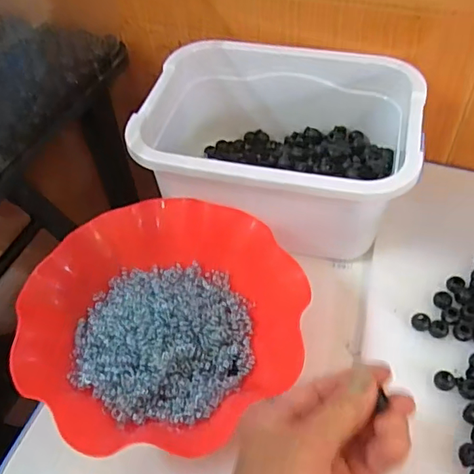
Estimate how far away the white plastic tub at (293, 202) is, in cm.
50.7
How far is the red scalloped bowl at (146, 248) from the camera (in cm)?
43.0
